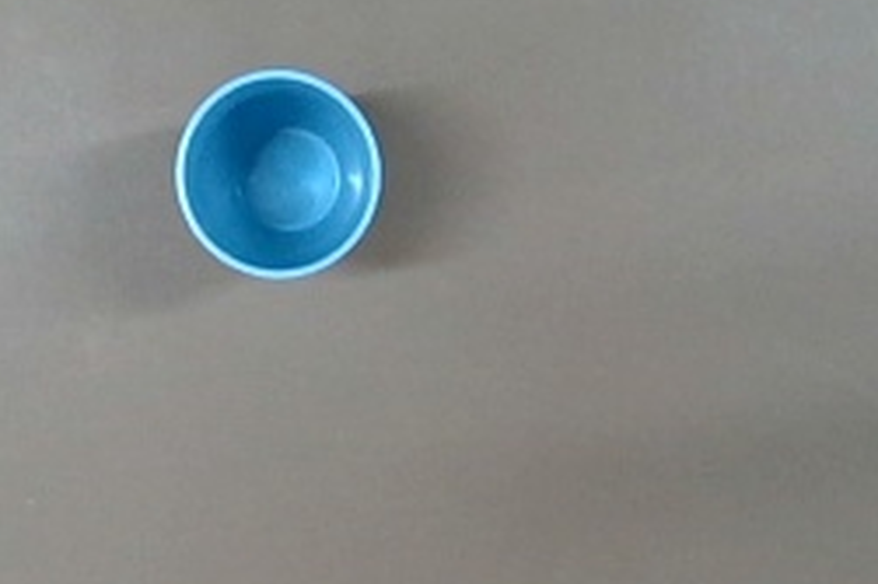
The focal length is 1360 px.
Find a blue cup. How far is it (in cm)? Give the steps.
Position in the image: (278, 169)
Endpoints: (278, 71), (278, 278)
Apparent span = 278 − 71 = 207 px
True span ≈ 8.3 cm
Depth = focal length × true span / apparent span = 1360 × 8.3 / 207 = 54.5 cm
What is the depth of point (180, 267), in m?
0.62
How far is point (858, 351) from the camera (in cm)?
63.0
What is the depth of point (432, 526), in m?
0.64
